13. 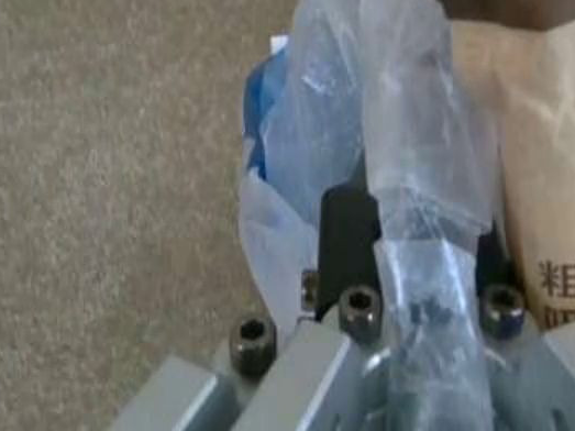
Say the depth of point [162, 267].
40.8 cm
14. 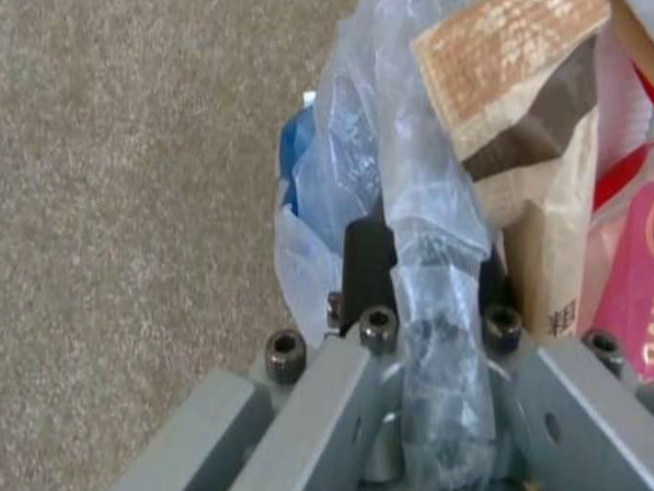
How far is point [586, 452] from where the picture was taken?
7.5 cm
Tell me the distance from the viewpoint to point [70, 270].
32.1 cm
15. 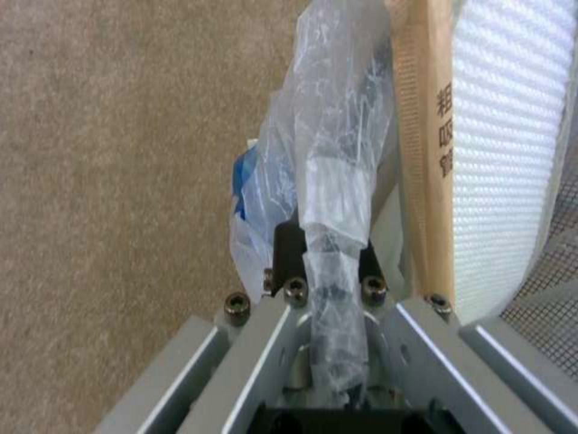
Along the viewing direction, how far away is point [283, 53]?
46.3 cm
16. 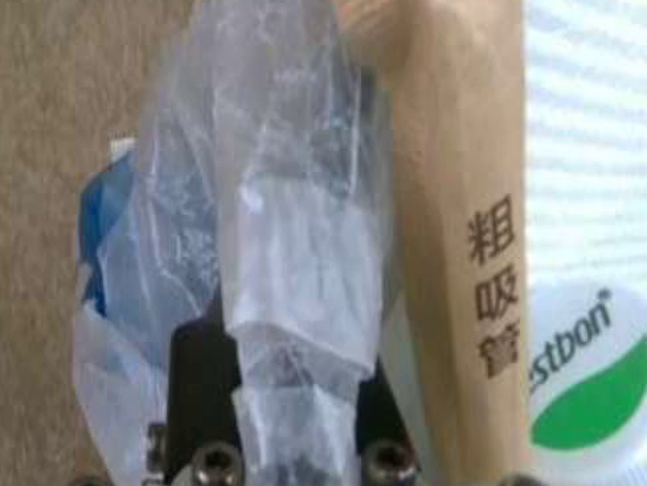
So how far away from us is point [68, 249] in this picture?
38.4 cm
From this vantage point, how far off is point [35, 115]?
40.4 cm
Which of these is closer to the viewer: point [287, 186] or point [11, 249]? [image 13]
point [287, 186]
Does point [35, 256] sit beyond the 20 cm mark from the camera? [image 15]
yep
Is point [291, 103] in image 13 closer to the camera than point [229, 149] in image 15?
yep
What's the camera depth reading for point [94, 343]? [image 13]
38.6 cm
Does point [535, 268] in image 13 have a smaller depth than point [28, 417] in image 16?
yep
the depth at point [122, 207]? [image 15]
34.9 cm
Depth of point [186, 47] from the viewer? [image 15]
42.3 cm
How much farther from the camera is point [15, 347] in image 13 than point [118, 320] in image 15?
5.4 cm
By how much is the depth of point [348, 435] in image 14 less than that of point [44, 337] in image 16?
27.8 cm
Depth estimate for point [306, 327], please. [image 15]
9.6 cm
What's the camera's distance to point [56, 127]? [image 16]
40.7 cm
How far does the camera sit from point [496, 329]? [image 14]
9.9 cm
